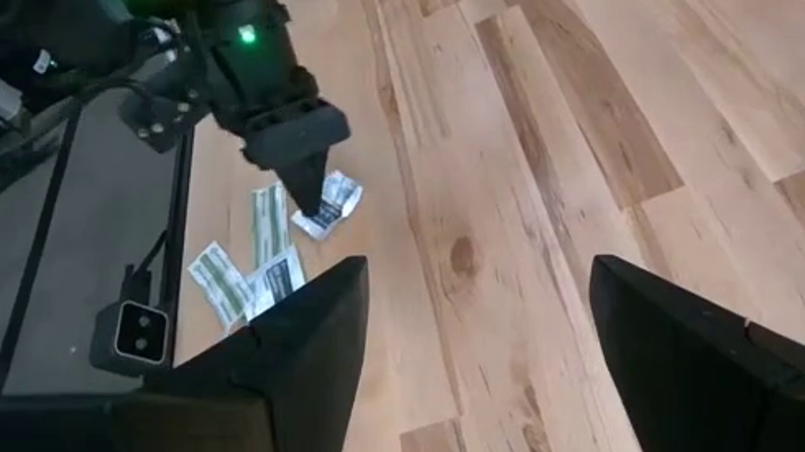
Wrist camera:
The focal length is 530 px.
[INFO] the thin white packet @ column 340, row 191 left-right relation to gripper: left
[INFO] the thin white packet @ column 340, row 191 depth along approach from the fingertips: 312 mm
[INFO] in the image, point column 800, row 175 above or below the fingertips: above
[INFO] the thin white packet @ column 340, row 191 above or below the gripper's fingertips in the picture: above
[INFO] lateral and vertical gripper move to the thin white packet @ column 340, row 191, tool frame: left by 89 mm, down by 105 mm
